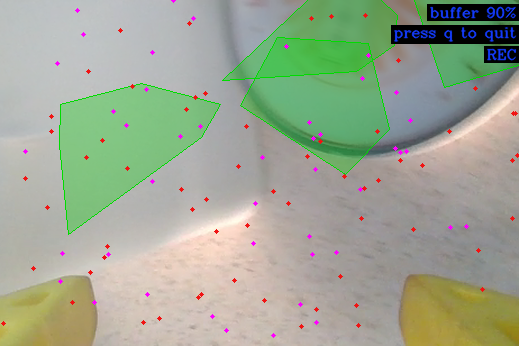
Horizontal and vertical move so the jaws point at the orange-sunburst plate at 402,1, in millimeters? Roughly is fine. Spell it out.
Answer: Right: eighty-one millimetres; up: thirty-four millimetres
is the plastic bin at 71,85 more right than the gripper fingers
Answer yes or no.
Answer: No
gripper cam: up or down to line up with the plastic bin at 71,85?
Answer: Up
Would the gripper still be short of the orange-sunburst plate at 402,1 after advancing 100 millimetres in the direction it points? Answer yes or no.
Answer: Yes
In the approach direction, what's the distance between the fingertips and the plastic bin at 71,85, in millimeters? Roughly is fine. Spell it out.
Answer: One hundred millimetres
